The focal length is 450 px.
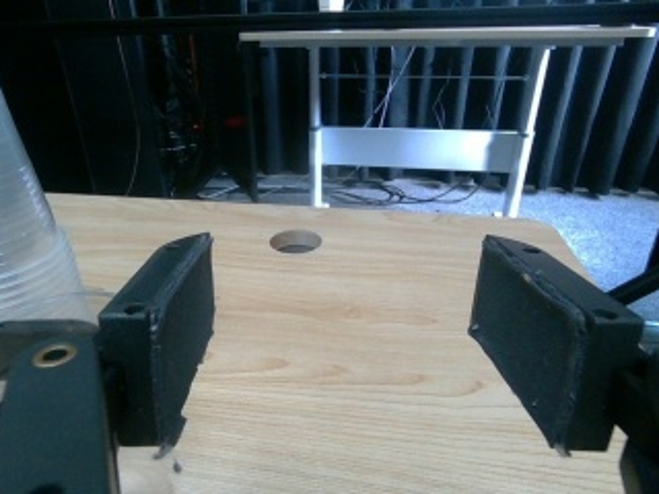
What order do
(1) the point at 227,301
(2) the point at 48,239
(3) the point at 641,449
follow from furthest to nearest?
(1) the point at 227,301
(2) the point at 48,239
(3) the point at 641,449

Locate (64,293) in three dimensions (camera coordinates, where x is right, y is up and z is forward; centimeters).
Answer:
(-14.1, -2.5, 22.9)

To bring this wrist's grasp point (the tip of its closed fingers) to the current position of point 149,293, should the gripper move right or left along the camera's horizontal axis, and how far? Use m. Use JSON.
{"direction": "left", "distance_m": 0.031}

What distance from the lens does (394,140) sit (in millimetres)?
1687

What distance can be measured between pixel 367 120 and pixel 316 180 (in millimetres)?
482

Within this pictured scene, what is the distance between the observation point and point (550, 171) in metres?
2.131

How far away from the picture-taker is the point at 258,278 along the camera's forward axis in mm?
369

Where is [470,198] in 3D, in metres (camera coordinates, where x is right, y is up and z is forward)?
(0.636, 0.220, 2.077)

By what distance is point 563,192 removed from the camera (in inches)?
84.64

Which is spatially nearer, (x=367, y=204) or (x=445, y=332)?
(x=445, y=332)

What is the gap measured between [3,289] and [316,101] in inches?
60.65

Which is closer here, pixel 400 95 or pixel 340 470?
pixel 340 470

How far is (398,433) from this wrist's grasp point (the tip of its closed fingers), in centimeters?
15.9

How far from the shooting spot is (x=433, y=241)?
0.431 meters

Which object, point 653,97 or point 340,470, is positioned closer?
point 340,470

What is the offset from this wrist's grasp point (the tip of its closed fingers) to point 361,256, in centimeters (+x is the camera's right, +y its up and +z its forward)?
(2.7, -0.2, 29.3)

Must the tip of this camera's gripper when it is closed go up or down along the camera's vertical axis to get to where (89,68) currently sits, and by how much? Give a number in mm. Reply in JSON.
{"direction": "up", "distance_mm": 580}

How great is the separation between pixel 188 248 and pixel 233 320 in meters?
0.238

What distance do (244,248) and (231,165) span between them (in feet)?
5.399

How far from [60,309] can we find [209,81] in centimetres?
200.2

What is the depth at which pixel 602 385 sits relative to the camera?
0.241 feet

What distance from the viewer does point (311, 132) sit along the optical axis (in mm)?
1682

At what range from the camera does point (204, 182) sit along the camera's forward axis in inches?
81.62

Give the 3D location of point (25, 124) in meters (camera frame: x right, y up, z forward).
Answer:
(-1.004, 0.406, 1.405)

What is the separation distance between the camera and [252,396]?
0.257m

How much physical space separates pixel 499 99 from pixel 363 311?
6.119ft

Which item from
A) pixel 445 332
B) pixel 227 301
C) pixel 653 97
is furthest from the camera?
pixel 653 97
